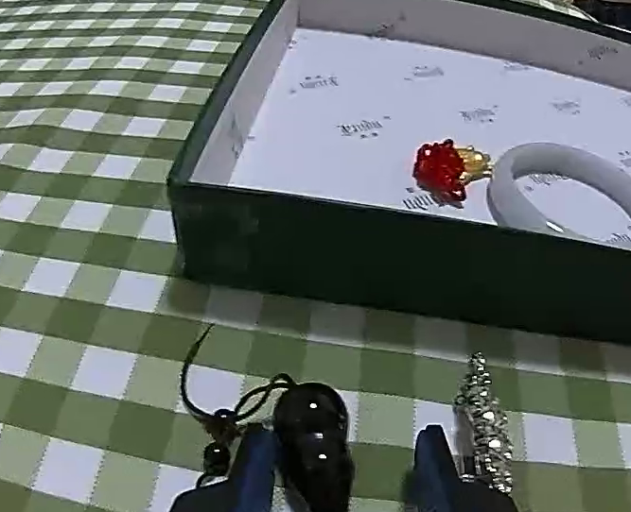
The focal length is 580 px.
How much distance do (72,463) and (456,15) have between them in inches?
11.26

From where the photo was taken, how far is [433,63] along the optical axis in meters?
0.289

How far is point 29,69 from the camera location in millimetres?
266

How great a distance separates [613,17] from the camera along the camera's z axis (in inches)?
21.93

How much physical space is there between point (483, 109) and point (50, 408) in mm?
219

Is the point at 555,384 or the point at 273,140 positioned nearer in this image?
the point at 555,384

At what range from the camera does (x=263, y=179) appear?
7.93 inches

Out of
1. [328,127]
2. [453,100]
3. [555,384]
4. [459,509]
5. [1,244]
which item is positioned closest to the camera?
[459,509]

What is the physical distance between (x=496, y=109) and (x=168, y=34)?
0.178 metres

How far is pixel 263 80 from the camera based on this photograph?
0.787 feet

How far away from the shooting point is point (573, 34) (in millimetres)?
292

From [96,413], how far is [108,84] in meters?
0.174

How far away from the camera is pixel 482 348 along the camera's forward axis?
0.511 ft

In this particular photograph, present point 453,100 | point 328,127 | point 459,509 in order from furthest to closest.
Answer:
point 453,100, point 328,127, point 459,509

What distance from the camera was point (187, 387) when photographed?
0.140 metres

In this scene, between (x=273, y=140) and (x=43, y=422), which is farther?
(x=273, y=140)

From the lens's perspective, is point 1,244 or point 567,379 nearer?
point 567,379

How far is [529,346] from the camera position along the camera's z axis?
0.157m

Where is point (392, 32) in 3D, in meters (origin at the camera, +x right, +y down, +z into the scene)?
(0.041, -0.126, 0.308)

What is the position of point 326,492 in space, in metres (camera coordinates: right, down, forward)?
(0.002, 0.049, 0.114)

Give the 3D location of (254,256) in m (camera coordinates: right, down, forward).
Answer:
(-0.016, 0.000, 0.155)

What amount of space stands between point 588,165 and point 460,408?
5.15 inches

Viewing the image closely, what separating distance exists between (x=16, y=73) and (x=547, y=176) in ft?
0.853
